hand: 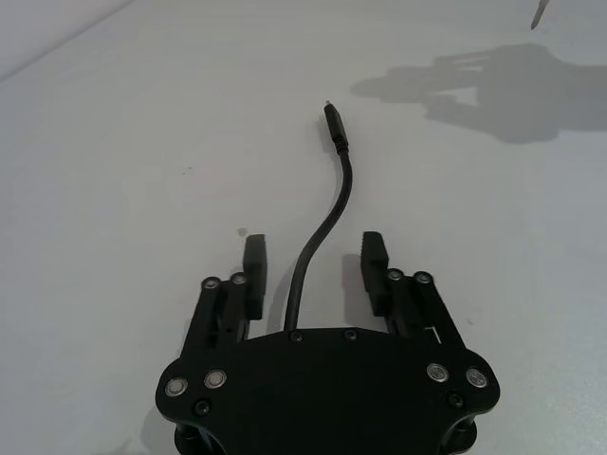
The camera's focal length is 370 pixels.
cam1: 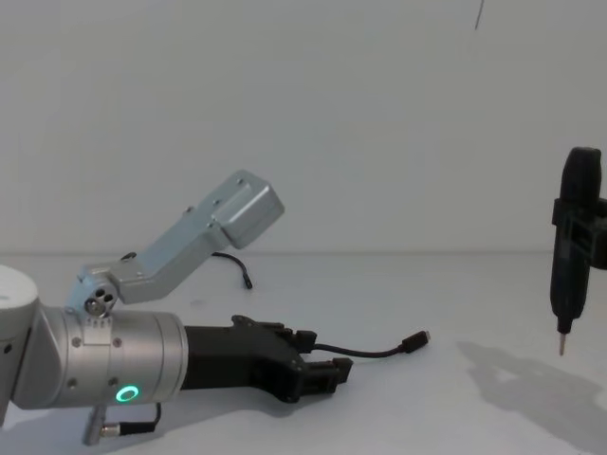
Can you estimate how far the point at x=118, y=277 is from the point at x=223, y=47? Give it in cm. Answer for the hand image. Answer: 24.2 cm
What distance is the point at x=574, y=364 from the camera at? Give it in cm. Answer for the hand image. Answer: 14.7 cm
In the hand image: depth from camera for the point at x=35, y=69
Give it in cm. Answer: 35.6 cm
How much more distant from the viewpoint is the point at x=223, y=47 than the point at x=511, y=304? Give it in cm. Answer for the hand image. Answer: 17.6 cm
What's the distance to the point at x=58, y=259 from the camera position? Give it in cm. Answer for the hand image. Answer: 20.5 cm
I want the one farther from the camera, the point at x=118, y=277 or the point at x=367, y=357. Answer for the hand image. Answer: the point at x=118, y=277
